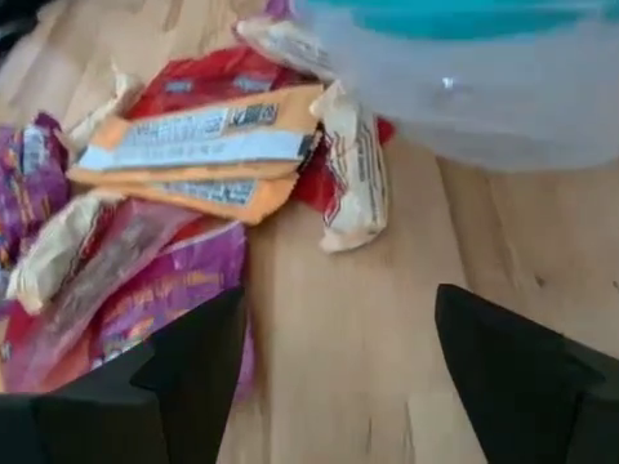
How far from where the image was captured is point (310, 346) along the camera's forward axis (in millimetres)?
142

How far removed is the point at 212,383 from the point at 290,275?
84mm

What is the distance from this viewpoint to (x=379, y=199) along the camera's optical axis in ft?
0.524

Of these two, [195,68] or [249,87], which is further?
[195,68]

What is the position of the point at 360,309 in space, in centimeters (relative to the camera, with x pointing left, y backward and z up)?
(-1.7, -14.2, -2.6)

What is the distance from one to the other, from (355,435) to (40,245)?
0.543 ft

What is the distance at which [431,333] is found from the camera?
0.425 ft

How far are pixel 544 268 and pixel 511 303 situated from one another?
15mm

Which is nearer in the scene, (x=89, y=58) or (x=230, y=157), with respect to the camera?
(x=230, y=157)

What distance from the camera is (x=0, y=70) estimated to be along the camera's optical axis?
42.0cm

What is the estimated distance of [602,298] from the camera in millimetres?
117

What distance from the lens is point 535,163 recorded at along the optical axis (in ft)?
0.476

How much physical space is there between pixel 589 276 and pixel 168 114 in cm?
21.3

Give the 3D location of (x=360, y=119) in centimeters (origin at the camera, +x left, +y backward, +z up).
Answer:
(-2.1, -17.0, 4.6)

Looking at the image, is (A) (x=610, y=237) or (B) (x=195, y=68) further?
(B) (x=195, y=68)

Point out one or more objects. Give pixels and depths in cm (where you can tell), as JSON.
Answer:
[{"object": "tub wall", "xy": [502, 89]}, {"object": "red packet", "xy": [315, 184], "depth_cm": 17.5}]

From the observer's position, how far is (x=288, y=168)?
0.576 feet

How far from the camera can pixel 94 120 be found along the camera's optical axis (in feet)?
0.831
